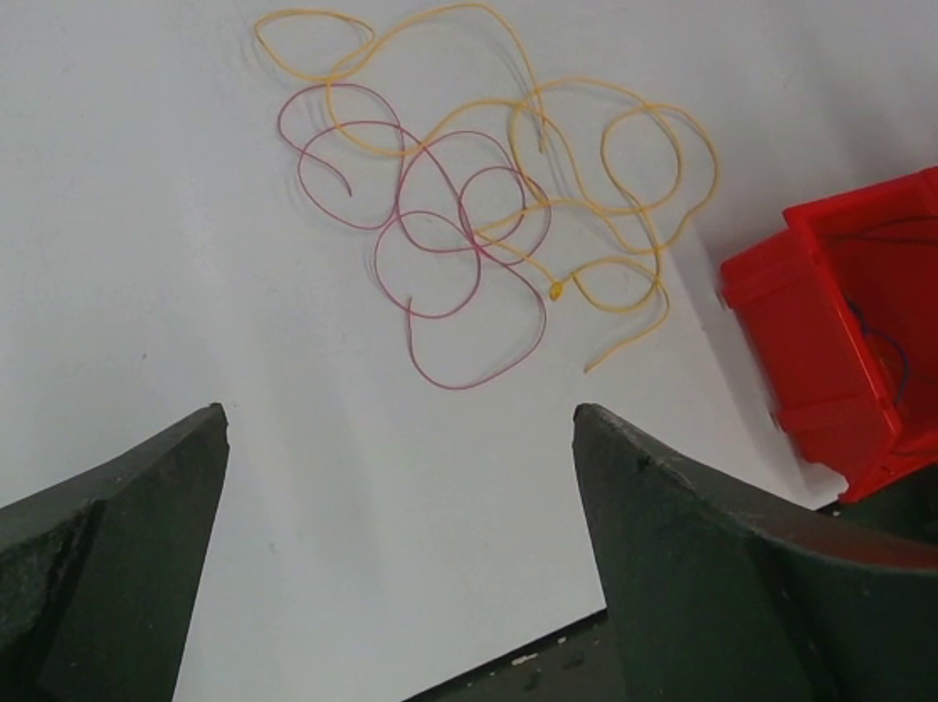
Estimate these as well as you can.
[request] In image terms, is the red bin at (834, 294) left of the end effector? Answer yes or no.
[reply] No
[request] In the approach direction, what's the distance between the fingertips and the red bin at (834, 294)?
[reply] The red bin at (834, 294) lies ahead of the gripper tips, along the gripper axis, by 178 mm.
